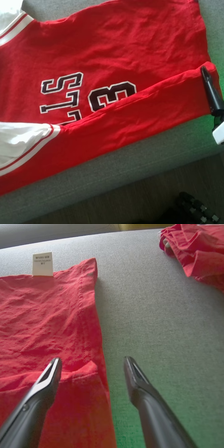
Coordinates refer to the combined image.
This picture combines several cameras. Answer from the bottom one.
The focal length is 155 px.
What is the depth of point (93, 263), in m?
0.186
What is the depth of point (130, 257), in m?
0.229
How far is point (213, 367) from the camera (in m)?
0.127
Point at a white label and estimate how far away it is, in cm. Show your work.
Pixel: (42, 263)
Opposite edges: (32, 264), (52, 264)
Span in pixels = 52 - 32 = 20 px
True span ~ 2.7 cm
Depth = focal length * true span / span in pixels = 155 * 2.7 / 20 = 20.9 cm
